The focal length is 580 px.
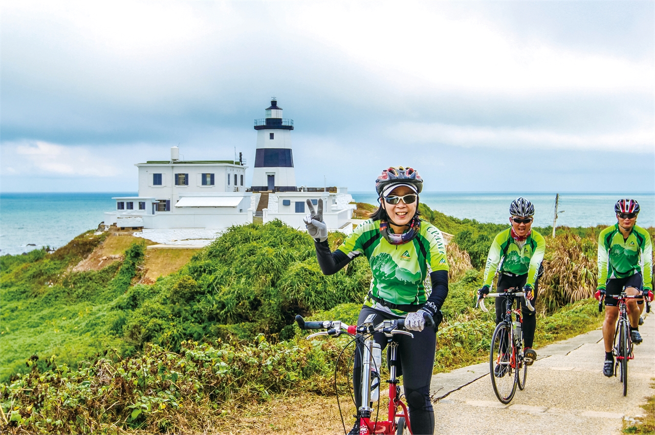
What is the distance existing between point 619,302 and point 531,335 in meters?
1.13

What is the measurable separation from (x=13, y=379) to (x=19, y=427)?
2130mm

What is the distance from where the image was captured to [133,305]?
2577 cm

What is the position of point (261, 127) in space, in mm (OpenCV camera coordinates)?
(-7128, -9763, 62781)

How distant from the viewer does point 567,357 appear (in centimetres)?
829

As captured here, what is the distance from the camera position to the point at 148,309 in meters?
18.9

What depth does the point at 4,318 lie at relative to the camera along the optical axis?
31734 mm

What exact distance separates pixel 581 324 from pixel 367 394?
891cm

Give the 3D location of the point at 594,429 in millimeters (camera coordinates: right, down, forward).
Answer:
(2478, 1959, 5367)

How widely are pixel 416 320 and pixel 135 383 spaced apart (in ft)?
11.2

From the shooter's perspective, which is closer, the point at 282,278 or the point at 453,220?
the point at 282,278

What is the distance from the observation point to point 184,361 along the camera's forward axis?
20.8 feet

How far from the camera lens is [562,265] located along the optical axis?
46.5 ft

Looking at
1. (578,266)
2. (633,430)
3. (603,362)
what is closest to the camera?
(633,430)

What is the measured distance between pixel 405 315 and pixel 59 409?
3447mm

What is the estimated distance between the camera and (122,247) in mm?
41625

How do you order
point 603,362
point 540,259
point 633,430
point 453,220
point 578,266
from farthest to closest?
1. point 453,220
2. point 578,266
3. point 603,362
4. point 540,259
5. point 633,430

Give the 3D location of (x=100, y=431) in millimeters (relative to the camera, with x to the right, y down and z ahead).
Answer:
(-2054, 1927, 5230)

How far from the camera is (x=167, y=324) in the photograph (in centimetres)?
1744

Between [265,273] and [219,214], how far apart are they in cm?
2880

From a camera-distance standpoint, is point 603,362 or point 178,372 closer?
point 178,372

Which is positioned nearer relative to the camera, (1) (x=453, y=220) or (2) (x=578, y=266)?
(2) (x=578, y=266)

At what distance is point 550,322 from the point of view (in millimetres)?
11258
